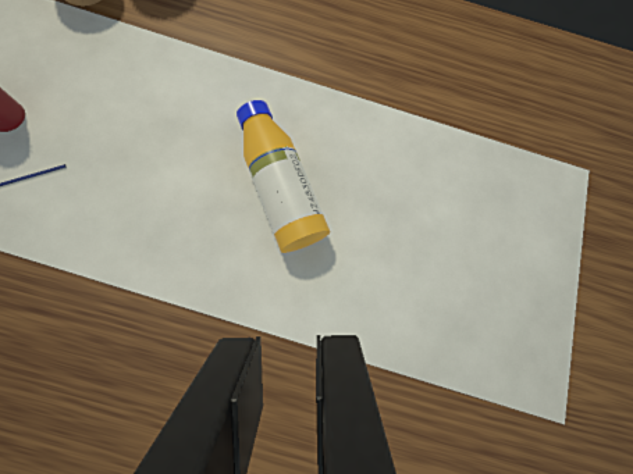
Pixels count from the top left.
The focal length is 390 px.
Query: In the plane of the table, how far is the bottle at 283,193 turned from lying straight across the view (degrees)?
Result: About 68 degrees
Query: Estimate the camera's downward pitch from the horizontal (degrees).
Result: About 75 degrees
